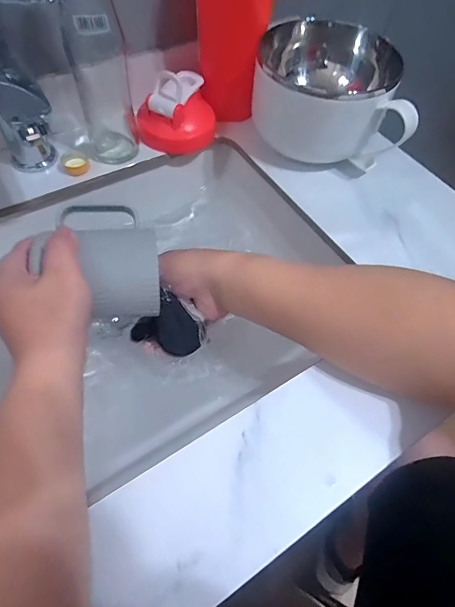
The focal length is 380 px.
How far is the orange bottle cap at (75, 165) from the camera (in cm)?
42.8
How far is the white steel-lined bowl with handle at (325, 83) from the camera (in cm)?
43.2
